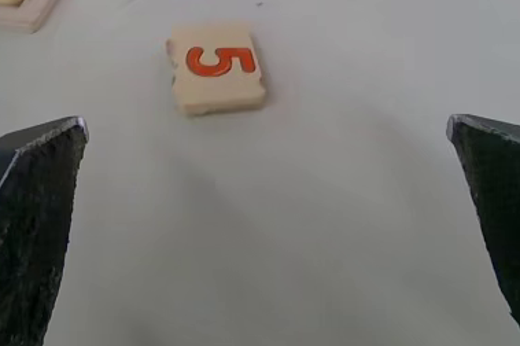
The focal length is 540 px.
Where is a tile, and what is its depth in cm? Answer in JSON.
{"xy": [217, 69], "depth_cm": 16.3}
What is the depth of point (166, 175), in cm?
14.2
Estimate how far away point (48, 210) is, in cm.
8.2
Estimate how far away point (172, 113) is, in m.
0.157
